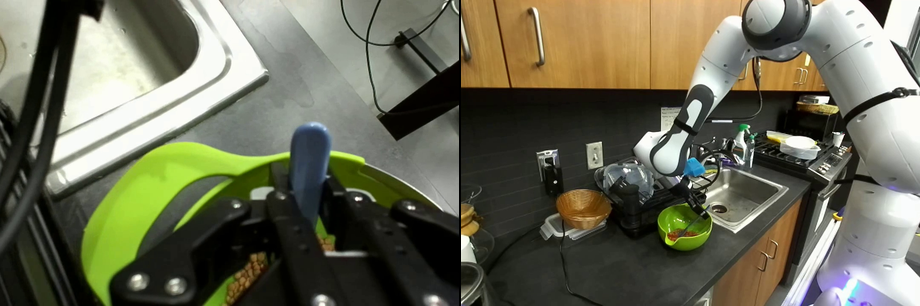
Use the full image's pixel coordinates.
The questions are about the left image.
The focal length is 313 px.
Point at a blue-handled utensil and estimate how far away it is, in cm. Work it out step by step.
Location: (310, 162)
Edge pixels: (289, 170), (326, 176)
Size in the image = sqrt((326 - 289)^2 + (176 - 170)^2) = 37 px
Real size: about 1.8 cm
Distance = focal length * real size / size in the image = 313 * 1.8 / 37 = 15.2 cm
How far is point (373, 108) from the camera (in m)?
1.383
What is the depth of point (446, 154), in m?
1.369
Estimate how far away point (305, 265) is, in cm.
8.0
